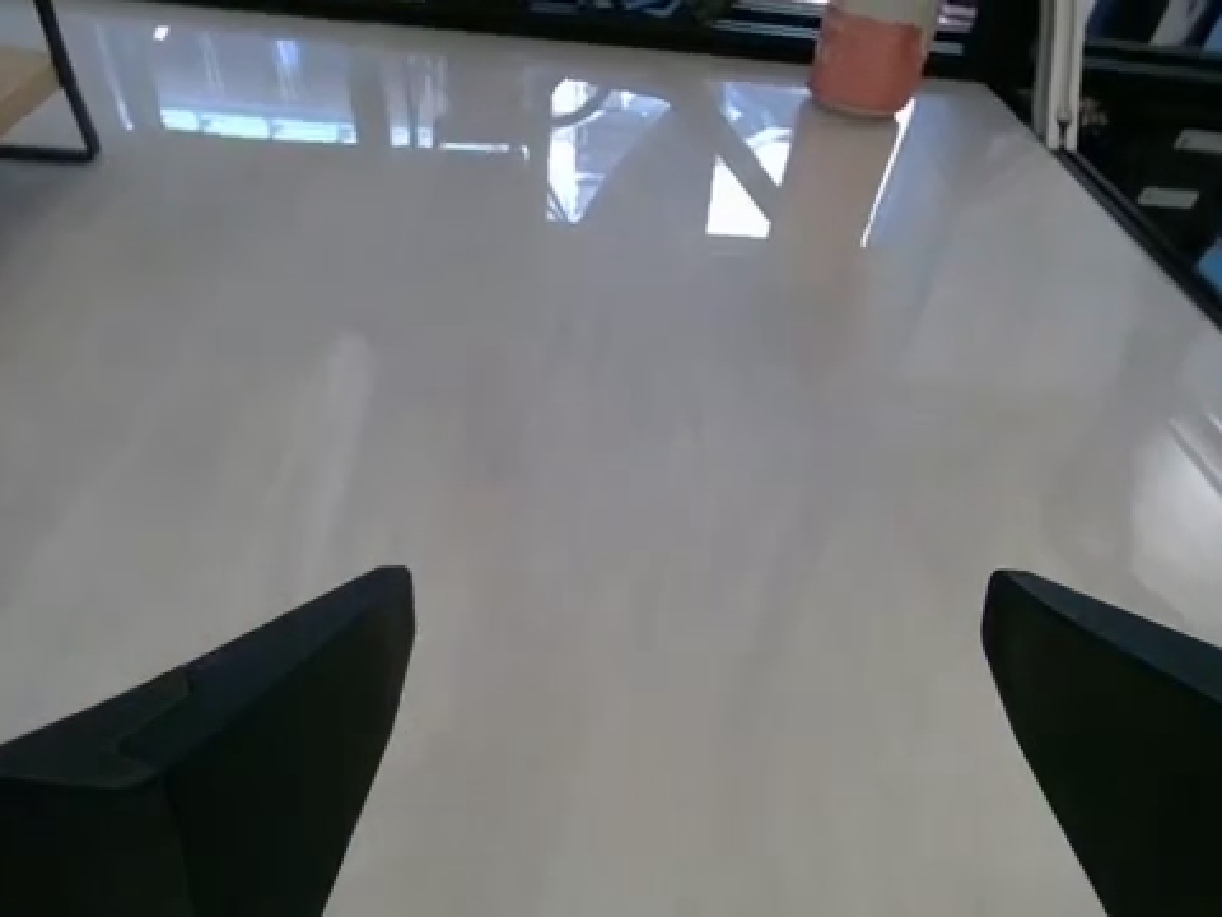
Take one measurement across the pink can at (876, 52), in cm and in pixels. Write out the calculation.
Actual size ≈ 6.4 cm
Opposite edges: (818, 41), (925, 62)
Apparent size = √((925 - 818)² + (62 - 41)²) = 109 px
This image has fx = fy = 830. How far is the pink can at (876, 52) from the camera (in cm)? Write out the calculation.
Depth = focal length × actual size / apparent size = 830 × 6.4 / 109 = 48.7 cm
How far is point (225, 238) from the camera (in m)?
0.343
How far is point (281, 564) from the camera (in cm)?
22.5
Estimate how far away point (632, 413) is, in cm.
28.6
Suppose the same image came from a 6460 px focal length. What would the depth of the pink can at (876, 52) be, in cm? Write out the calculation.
Depth = focal length × actual size / apparent size = 6460 × 6.4 / 109 = 379.3 cm
